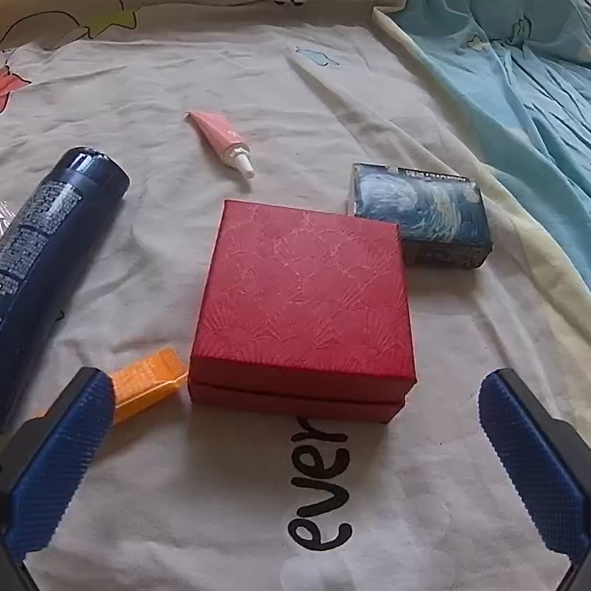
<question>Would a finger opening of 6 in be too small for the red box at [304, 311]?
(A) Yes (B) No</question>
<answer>B</answer>
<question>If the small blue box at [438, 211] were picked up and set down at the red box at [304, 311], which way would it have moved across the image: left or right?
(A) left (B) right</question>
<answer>A</answer>
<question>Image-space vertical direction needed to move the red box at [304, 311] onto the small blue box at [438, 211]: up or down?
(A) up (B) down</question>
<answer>A</answer>
